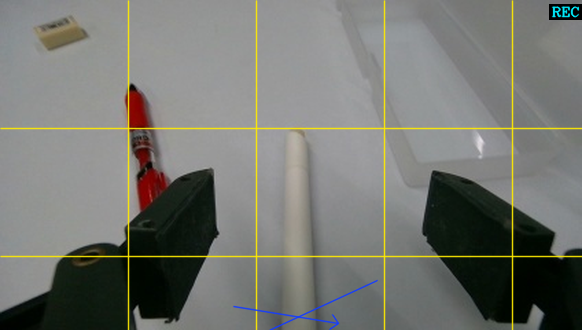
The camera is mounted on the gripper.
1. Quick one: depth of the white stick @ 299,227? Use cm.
13.4
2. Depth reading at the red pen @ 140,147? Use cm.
16.8
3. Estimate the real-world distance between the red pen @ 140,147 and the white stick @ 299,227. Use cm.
10.2
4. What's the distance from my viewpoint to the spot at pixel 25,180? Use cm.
17.0
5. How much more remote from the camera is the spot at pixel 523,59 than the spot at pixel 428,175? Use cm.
6.3
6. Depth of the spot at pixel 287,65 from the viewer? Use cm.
22.5
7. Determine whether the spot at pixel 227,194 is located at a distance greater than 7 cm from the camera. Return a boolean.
True
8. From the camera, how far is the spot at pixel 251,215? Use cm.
14.8
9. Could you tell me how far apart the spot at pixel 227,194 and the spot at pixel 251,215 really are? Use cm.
1.9
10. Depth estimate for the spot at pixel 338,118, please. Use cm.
18.6
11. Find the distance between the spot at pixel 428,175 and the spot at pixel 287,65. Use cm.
13.1
